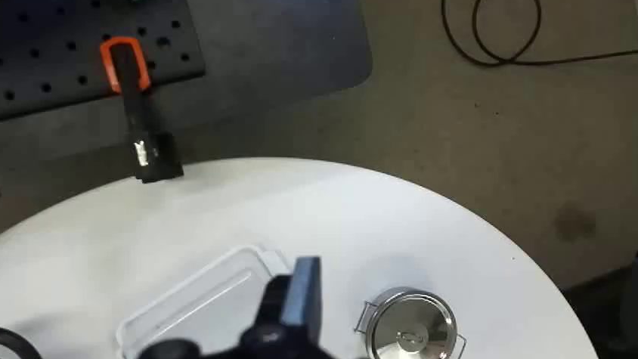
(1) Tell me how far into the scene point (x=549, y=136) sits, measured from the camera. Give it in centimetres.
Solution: 150.4 centimetres
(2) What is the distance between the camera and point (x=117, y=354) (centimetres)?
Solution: 56.4 centimetres
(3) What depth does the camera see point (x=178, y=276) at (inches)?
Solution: 22.4 inches
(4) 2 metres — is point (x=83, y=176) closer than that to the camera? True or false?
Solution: true
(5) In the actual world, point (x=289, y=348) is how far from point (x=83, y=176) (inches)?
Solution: 49.8 inches
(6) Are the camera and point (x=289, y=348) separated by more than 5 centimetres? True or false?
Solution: true
